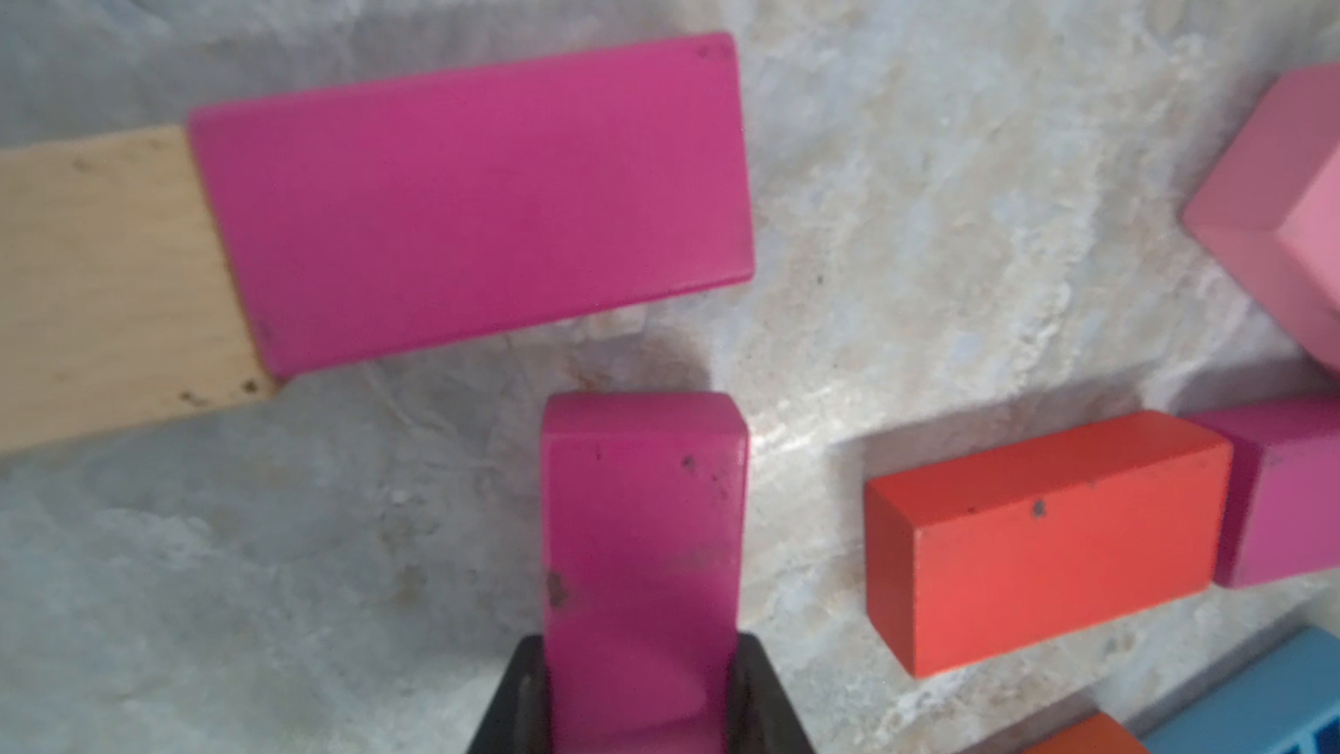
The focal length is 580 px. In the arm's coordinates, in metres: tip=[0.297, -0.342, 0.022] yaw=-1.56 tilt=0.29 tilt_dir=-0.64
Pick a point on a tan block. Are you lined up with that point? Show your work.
Tan block: pixel (21, 288)
Where the gripper would land: (639, 658)
Error right in the picture ≈ -0.070 m
Error up in the picture ≈ 0.062 m
Picture right, in the arm's axes = (cos(yaw), sin(yaw)) = (cos(-1.56), sin(-1.56)) = (0.011, -1.000)
Picture up, in the arm's axes = (-sin(yaw), cos(yaw)) = (1.000, 0.011)
Move = error right × picture right + error up × picture up = -0.070 × (0.011, -1.000) + 0.062 × (1.000, 0.011) = (0.061, 0.071) m
Goal = tip + move = (0.297, -0.342) + (0.061, 0.071) = (0.358, -0.271) m
Distance to move = √(0.061² + 0.071²) = 0.094 m
Lined up (within 0.02 m)? 0.094 ≥ 0.02, so no
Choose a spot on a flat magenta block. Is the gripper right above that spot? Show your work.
Flat magenta block: pixel (468, 198)
Where the gripper would land: (639, 658)
Error right in the picture ≈ -0.021 m
Error up in the picture ≈ 0.070 m
Picture right, in the arm's axes = (cos(yaw), sin(yaw)) = (cos(-1.56), sin(-1.56)) = (0.011, -1.000)
Picture up, in the arm's axes = (-sin(yaw), cos(yaw)) = (1.000, 0.011)
Move = error right × picture right + error up × picture up = -0.021 × (0.011, -1.000) + 0.070 × (1.000, 0.011) = (0.070, 0.022) m
Goal = tip + move = (0.297, -0.342) + (0.070, 0.022) = (0.367, -0.320) m
Distance to move = √(0.070² + 0.022²) = 0.073 m
Lined up (within 0.02 m)? 0.073 ≥ 0.02, so no
